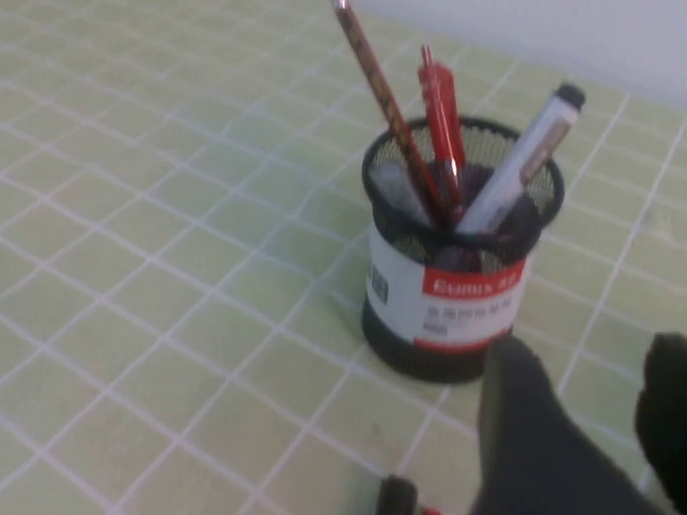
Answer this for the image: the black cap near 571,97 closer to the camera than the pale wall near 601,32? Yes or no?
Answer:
Yes
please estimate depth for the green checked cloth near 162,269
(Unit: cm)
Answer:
39.8 cm
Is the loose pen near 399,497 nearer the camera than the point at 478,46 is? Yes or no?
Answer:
Yes
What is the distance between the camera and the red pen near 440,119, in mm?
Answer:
323 mm
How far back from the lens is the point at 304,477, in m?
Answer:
0.301 m
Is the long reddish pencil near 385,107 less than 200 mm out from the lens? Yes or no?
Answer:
No
